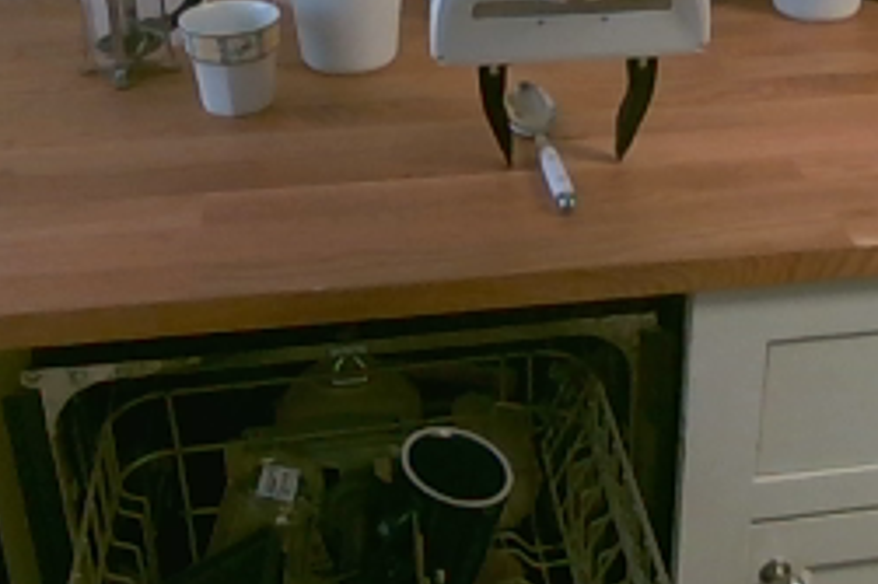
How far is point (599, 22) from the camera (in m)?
0.99
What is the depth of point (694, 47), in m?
1.01
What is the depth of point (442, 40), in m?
0.99
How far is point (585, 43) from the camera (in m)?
1.00
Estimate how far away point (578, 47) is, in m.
1.00
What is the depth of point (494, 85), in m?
1.02
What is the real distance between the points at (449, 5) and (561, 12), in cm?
7.9
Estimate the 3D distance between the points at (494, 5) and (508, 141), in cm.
12.3
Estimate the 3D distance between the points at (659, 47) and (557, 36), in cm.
7.4
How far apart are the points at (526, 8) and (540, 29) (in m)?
0.02
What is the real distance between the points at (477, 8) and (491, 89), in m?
0.07
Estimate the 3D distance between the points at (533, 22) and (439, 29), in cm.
6.6
